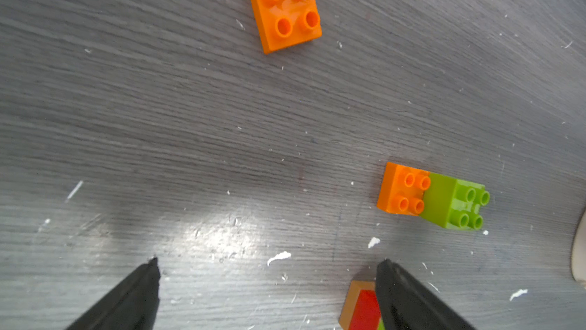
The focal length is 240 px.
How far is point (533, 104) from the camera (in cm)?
22.4
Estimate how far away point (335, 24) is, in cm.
13.8
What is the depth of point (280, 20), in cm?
11.4
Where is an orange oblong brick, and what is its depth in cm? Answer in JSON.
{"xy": [406, 182], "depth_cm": 15.9}
